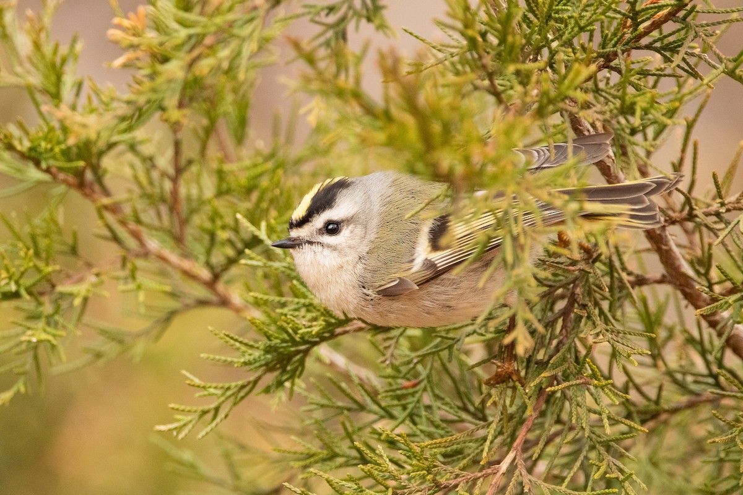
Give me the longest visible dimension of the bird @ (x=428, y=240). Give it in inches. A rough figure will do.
4 inches.
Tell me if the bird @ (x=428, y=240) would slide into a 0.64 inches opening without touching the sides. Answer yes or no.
No.
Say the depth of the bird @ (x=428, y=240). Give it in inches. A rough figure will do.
8 inches.
